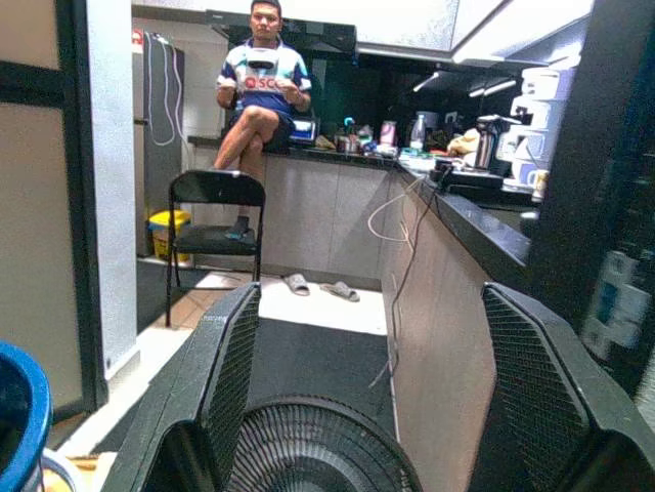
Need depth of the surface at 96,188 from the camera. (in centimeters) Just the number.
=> 103.9
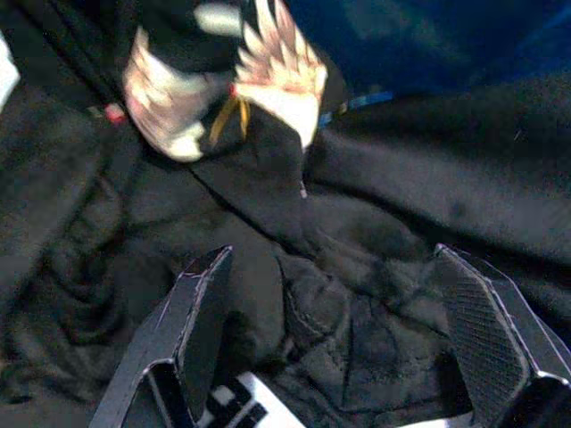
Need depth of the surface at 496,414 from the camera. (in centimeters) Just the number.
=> 7.2
